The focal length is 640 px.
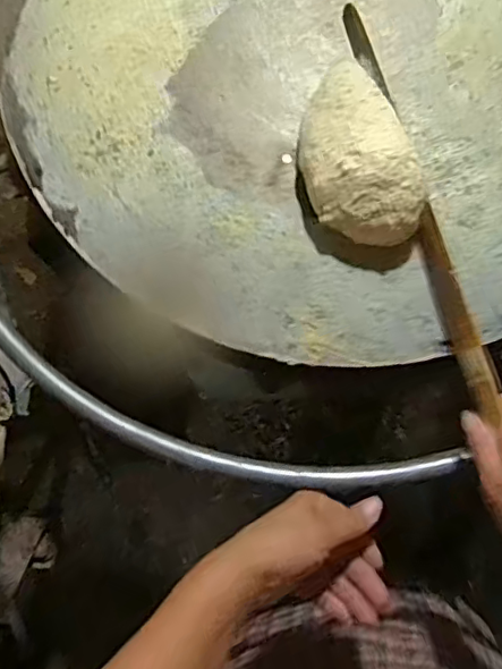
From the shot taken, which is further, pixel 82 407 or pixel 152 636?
pixel 82 407

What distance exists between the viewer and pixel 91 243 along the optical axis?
0.542 metres

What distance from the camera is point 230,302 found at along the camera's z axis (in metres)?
0.528

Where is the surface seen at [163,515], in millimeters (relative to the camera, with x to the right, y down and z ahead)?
(-172, 350, 1347)

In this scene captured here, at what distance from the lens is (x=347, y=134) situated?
48.0cm

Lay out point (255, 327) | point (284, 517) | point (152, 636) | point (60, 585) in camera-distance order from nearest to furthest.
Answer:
point (152, 636) < point (284, 517) < point (255, 327) < point (60, 585)

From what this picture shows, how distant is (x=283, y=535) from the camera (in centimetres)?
47.2

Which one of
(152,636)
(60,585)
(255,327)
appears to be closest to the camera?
(152,636)

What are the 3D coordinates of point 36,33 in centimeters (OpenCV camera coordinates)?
(-20.0, -28.0, 56.6)

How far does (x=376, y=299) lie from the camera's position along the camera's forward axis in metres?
0.526

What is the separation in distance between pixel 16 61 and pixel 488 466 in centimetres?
52.2

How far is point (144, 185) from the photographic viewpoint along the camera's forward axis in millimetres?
546

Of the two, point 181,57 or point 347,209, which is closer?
point 347,209

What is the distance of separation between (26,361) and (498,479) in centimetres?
38.2

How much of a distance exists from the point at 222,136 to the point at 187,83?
6.2 cm

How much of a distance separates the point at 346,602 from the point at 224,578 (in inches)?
5.01

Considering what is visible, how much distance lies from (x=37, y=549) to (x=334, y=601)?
0.569 meters

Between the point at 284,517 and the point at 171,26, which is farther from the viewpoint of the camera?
the point at 171,26

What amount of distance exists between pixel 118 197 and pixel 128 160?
0.035 meters

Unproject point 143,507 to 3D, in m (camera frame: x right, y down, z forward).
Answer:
(-0.212, 0.333, 1.343)

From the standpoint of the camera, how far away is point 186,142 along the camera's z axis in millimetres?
545

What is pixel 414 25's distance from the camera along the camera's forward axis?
553 millimetres

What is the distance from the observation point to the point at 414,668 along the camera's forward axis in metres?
0.613
